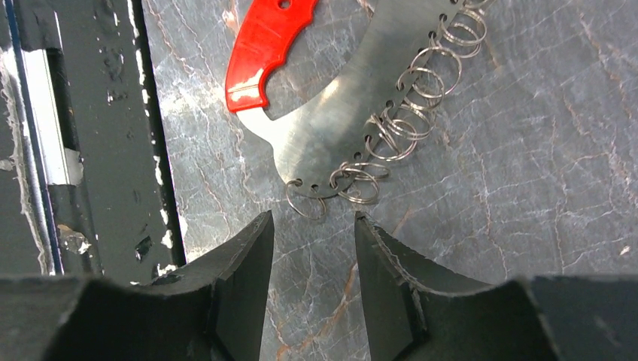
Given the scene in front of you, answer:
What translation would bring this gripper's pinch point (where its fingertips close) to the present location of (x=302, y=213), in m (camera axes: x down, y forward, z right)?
(-0.001, 0.017, -0.006)

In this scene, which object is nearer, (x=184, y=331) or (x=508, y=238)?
(x=184, y=331)

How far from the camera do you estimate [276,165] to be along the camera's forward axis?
0.538ft

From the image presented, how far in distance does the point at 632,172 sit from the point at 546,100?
0.06 m

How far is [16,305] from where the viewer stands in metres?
0.03

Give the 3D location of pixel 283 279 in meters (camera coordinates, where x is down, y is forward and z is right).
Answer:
(0.050, 0.167, -0.018)

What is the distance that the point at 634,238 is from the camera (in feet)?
0.54

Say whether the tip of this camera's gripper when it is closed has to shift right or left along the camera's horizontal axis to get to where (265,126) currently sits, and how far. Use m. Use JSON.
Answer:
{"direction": "left", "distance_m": 0.024}

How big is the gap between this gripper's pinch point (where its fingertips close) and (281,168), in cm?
3.2

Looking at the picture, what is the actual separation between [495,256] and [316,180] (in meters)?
0.10

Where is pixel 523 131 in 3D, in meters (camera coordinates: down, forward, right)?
(-0.025, 0.164, 0.104)

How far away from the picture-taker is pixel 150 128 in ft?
0.54

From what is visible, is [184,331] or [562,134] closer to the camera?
[184,331]

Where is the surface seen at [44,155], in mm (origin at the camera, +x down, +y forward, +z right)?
(-13, 165, -139)

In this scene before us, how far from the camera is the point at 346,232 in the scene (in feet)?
0.55

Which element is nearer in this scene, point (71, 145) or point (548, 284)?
point (548, 284)

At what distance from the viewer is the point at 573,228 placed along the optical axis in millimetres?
165

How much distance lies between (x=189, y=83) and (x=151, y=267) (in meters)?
0.10

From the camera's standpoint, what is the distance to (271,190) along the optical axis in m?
0.17

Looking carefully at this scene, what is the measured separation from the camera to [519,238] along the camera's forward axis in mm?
165

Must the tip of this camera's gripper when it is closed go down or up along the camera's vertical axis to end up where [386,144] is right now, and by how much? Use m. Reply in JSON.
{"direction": "up", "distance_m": 0.035}

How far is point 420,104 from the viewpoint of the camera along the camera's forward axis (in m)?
0.16

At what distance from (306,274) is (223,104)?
0.10 m

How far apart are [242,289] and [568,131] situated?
0.18 metres

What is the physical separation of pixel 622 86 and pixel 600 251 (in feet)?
0.28
